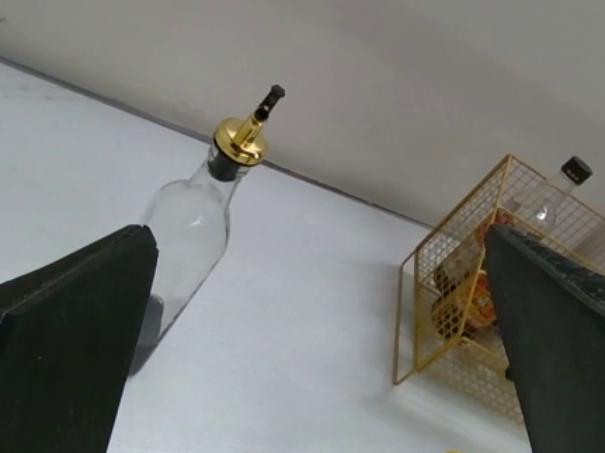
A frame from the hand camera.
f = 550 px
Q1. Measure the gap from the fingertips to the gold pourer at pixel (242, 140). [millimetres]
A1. 201 millimetres

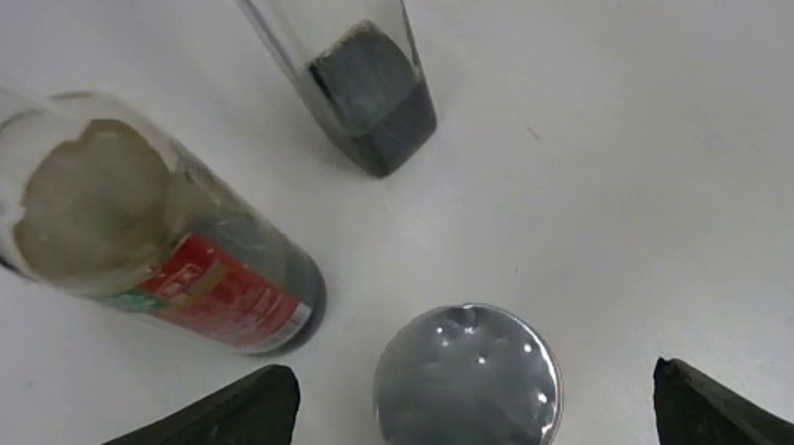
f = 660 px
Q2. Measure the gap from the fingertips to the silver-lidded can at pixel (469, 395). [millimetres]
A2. 52 millimetres

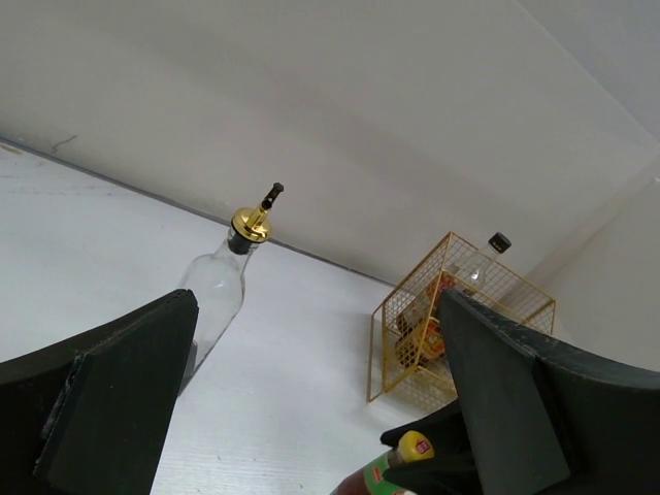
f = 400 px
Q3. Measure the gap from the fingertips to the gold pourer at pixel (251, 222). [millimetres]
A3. 202 millimetres

